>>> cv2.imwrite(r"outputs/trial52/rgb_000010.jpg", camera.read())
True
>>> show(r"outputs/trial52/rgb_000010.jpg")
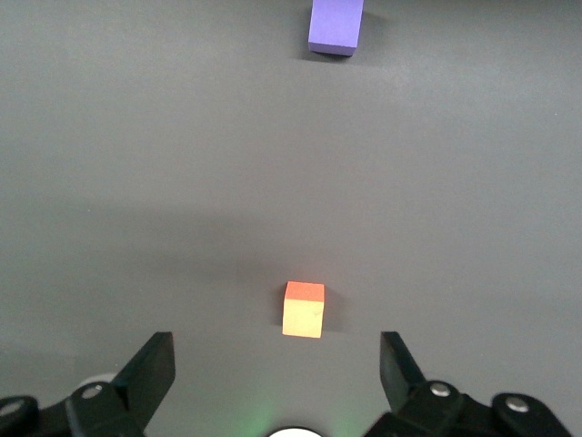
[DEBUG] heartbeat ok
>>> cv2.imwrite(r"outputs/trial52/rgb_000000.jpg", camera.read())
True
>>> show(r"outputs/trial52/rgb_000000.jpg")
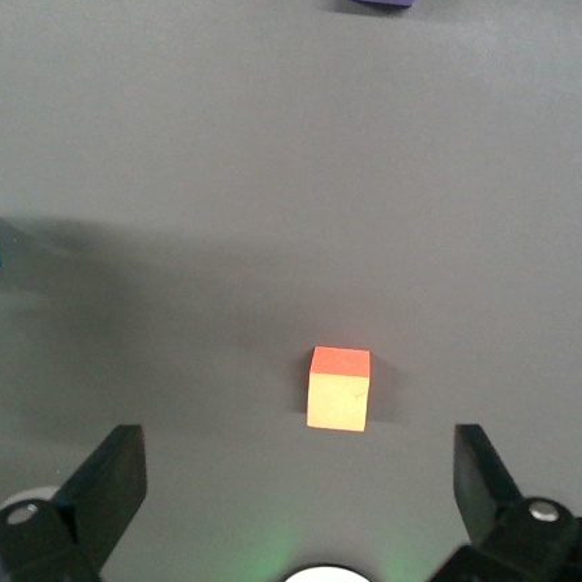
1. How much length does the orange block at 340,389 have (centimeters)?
8.4
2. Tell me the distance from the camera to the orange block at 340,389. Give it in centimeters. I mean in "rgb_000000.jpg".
52.6
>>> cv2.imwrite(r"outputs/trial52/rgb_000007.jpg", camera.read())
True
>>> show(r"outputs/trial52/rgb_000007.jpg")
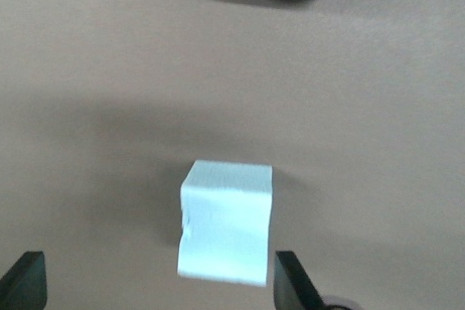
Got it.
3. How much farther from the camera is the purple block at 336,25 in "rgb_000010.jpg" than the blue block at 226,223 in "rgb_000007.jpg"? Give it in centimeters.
18.5
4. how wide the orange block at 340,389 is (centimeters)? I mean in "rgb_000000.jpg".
6.0
